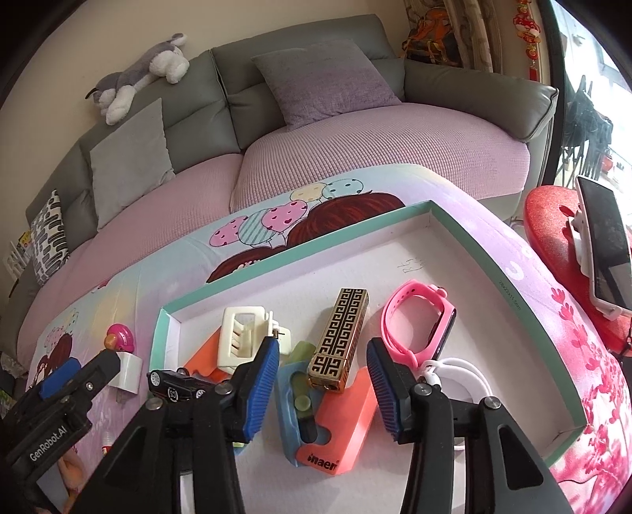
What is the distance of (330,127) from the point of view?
55.1cm

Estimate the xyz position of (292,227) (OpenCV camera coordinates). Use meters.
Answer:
(-0.033, -0.062, 0.286)

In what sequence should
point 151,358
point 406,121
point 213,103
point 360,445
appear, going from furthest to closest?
point 213,103 → point 406,121 → point 151,358 → point 360,445

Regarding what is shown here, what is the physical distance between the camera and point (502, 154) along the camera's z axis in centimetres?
42.1

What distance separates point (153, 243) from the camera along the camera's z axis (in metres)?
0.41

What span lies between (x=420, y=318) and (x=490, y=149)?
1.775 ft

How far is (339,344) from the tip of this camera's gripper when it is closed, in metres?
0.02

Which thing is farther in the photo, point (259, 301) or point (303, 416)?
point (259, 301)

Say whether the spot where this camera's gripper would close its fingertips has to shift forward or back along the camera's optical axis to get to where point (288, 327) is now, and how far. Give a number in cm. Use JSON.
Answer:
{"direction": "forward", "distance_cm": 6.5}

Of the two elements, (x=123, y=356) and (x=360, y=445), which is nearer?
(x=360, y=445)

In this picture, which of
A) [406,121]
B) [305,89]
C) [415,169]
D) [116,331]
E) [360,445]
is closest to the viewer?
[360,445]

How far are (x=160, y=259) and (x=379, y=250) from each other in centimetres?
33.7

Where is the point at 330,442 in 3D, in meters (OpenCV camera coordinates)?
(0.006, 0.091, 0.115)

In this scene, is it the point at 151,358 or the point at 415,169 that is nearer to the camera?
the point at 151,358

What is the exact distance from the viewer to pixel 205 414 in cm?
6.2

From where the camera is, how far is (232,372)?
15.4cm

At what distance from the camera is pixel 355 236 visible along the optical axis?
0.698 ft

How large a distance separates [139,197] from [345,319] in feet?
2.88

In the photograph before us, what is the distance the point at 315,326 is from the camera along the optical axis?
0.19 metres

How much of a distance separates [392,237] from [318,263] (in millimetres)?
73

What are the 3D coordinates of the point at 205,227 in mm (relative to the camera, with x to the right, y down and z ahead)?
(-187, -85, 358)

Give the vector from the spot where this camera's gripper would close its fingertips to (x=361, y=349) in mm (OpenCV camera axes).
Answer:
(28, 13, 36)

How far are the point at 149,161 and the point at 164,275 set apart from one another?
0.64 meters

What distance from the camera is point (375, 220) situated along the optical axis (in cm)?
20.6

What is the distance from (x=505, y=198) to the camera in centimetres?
50.8

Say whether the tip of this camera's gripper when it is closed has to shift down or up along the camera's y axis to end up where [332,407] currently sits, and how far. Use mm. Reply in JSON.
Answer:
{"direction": "down", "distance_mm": 38}

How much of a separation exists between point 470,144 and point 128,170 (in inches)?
41.43
